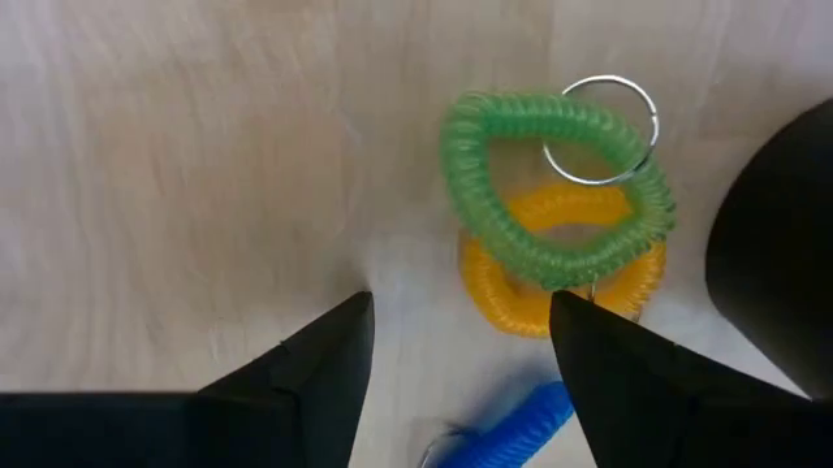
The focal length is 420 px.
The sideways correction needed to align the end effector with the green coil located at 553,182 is 2.3 cm right.
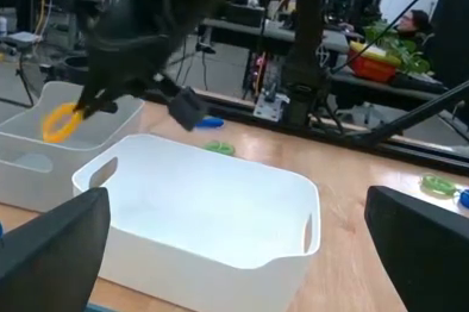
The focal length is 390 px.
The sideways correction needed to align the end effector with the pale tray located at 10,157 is 18.4 cm left.
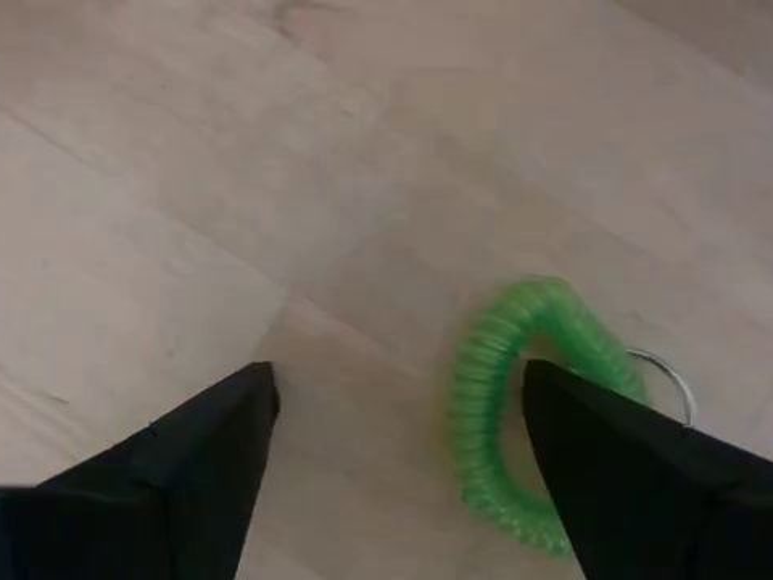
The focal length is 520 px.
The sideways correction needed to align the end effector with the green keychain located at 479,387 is 1.7 cm right.
